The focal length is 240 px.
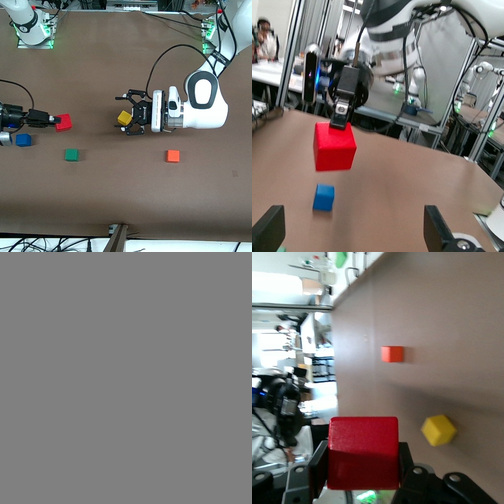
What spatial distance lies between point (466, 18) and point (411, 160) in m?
0.833

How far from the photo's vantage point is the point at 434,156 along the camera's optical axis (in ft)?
4.580

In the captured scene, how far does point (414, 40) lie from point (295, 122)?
91.3cm

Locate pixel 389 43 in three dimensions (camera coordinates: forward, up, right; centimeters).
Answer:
(48.9, 17.2, 2.3)

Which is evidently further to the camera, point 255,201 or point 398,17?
point 255,201

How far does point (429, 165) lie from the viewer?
4.060 ft

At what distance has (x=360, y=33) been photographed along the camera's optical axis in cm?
46.8

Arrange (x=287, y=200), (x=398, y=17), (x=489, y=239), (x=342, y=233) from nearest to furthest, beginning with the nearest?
(x=398, y=17) < (x=342, y=233) < (x=287, y=200) < (x=489, y=239)

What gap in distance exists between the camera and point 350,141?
0.404 m

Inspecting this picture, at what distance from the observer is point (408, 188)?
92.5 centimetres

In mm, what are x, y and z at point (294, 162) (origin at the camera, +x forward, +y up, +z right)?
(855, -132, -304)

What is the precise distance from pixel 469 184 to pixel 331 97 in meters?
0.933

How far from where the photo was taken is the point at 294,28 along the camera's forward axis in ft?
4.240

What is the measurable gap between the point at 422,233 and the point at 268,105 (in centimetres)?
112.0

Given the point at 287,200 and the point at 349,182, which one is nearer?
the point at 287,200

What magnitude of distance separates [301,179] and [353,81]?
465 millimetres

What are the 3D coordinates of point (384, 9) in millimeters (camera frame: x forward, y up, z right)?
(450, 226, 12)

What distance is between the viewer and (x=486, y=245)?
0.725m

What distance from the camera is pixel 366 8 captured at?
45.8cm

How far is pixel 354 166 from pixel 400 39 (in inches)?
23.92

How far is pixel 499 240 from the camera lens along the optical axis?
2.529 feet

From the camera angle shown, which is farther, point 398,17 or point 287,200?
point 287,200

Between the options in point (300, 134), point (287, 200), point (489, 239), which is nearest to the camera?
point (287, 200)
